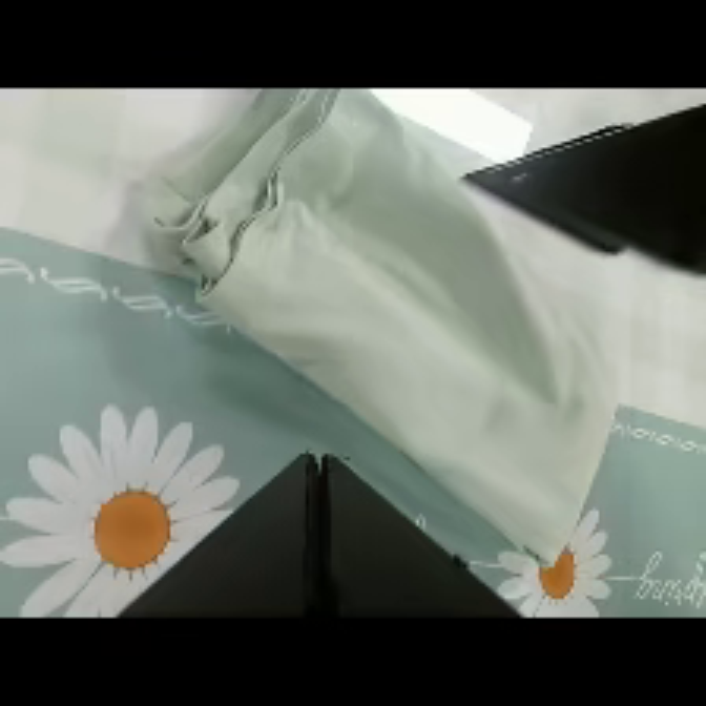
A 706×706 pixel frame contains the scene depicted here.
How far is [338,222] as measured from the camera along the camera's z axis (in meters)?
0.456

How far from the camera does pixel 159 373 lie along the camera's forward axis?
1.242ft

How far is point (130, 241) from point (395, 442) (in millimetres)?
196

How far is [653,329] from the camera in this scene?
62.9cm

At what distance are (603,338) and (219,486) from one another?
34.6 centimetres

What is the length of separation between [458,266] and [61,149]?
0.262 m

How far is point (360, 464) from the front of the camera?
0.445 meters

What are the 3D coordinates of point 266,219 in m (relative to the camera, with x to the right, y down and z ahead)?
(-0.035, -0.083, 0.427)

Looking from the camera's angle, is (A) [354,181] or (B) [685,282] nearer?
(A) [354,181]

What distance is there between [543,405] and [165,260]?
296 mm

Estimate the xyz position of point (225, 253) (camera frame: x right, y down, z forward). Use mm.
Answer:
(-56, -60, 409)

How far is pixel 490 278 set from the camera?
525 mm

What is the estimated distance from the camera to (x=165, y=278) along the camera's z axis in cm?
38.8

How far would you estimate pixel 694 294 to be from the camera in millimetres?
670

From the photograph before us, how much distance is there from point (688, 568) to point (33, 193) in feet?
1.867

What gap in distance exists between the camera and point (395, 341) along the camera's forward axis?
47.1 cm

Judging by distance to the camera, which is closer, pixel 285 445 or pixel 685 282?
pixel 285 445

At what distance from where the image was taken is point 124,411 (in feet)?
1.198

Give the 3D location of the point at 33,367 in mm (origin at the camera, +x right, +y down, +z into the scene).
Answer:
(-134, 1, 344)

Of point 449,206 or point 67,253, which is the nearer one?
point 67,253

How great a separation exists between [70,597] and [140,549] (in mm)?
37
